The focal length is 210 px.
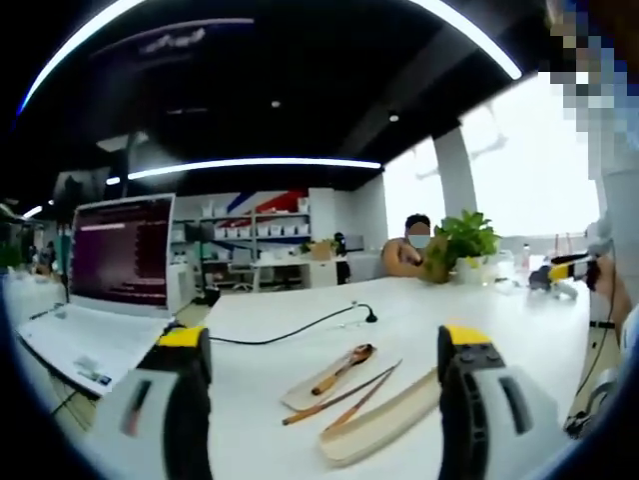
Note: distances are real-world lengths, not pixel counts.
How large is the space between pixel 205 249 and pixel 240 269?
1.205 metres

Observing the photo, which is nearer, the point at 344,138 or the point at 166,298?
the point at 166,298

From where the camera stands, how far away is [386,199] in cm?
439.4

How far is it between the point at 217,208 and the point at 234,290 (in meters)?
2.063

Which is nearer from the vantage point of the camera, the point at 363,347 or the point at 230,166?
the point at 363,347

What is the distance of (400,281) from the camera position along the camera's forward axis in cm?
112.4

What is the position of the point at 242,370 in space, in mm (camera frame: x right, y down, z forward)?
(-167, 266, 336)

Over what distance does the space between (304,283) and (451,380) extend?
3.324 meters

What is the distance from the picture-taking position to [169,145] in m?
2.453

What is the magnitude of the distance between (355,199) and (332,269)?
10.655ft

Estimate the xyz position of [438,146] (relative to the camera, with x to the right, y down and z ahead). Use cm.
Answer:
(180.7, -145.6, 275.1)

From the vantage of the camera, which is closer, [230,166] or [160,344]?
[160,344]

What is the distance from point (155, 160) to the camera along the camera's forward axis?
269.8 centimetres

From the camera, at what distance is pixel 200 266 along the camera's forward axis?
3549 mm

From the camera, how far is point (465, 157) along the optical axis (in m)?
2.322

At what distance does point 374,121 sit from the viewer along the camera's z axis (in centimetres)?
274.4

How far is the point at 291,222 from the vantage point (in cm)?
514.7

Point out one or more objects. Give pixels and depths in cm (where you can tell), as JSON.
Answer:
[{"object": "flat pale lid", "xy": [300, 392], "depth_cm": 27.8}, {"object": "open laptop", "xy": [120, 255]}, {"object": "black cable", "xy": [293, 332]}, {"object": "brown wooden spoon", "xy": [341, 367], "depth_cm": 35.5}, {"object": "person", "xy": [411, 249], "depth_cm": 139.8}, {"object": "long pale wooden cutlery case", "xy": [384, 425]}]
